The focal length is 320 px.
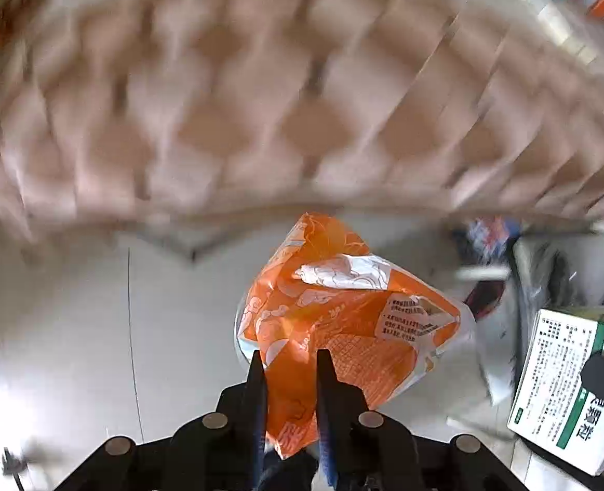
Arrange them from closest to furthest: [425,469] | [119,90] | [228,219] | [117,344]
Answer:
[425,469] < [119,90] < [228,219] < [117,344]

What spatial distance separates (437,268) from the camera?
930 millimetres

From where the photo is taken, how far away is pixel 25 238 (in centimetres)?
23.4

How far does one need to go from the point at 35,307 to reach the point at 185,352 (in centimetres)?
58.9

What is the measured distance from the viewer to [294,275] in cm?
12.9

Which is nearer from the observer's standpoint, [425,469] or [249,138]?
[425,469]

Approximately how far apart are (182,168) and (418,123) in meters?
0.156

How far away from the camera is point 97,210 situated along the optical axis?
0.228 meters

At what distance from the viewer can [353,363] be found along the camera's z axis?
119 mm

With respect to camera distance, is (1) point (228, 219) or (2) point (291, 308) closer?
(2) point (291, 308)

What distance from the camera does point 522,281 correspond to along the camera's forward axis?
0.499 metres

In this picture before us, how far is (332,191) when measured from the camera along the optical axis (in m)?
0.259

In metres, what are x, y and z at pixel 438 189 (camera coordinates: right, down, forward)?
(0.120, -0.050, 0.258)

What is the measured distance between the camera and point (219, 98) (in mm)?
169

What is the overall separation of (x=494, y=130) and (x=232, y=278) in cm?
77.9

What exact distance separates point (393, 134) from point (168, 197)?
17.1 cm

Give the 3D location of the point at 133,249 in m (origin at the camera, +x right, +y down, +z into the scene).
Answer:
(-0.505, 0.003, 0.858)

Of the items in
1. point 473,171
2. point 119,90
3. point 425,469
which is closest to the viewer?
point 425,469

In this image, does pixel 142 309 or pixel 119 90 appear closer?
pixel 119 90

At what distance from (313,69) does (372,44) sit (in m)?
0.053

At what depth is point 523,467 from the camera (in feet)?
2.408

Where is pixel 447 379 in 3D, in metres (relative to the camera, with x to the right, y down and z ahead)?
(0.469, 0.413, 0.865)

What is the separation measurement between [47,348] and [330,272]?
3.627ft
